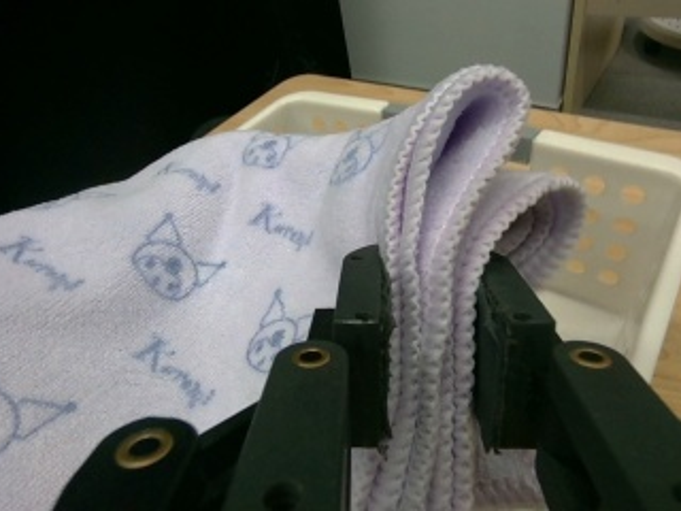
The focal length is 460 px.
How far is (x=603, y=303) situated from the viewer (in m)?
0.209

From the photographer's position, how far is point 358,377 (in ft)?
0.248

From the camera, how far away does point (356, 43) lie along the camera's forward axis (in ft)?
4.905

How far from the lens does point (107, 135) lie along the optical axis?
101.0 centimetres

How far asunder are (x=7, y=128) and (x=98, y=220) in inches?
36.60

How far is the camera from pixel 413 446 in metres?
0.086

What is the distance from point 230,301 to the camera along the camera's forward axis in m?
0.137

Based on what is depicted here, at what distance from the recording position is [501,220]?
0.292 feet

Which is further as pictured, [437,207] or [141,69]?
[141,69]

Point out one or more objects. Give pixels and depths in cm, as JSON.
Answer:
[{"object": "basket", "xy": [622, 213], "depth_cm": 17.8}]

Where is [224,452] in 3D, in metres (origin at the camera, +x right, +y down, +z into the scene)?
(-0.015, 0.026, 0.063)

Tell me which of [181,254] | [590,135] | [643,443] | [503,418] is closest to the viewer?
[643,443]

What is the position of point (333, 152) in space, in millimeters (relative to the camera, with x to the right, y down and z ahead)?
(-2, -34, 152)

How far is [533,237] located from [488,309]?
4.3cm

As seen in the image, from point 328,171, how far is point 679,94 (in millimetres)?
1570

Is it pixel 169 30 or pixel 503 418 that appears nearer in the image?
pixel 503 418

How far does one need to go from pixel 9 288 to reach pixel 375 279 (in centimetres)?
8.7

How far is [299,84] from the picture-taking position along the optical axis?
473 millimetres
